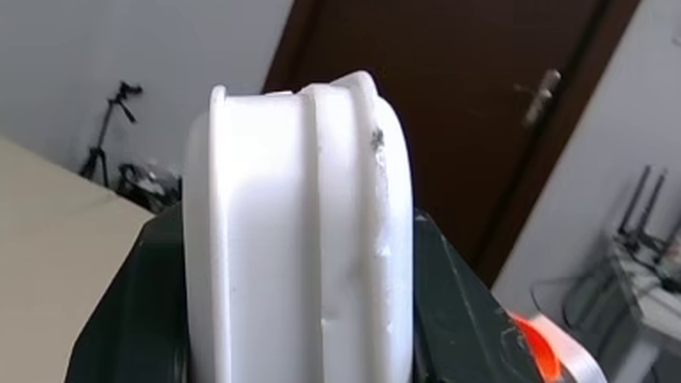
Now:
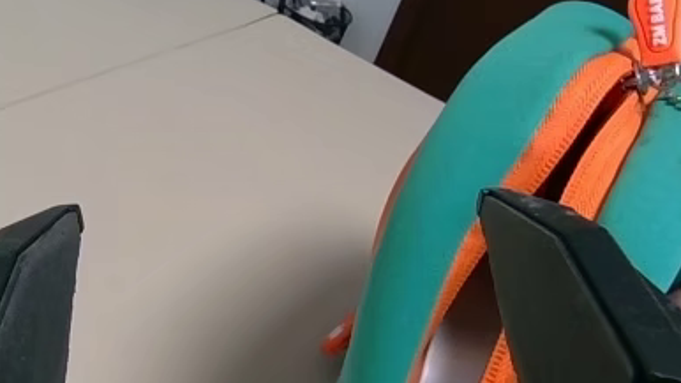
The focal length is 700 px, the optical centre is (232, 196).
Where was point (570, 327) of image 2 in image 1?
on the gripper
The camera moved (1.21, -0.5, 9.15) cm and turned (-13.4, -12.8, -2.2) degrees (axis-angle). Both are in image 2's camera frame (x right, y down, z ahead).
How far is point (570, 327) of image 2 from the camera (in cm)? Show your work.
Match in image 1: it moves with the camera, so can't triangulate
Depth ≈ 8.8 cm
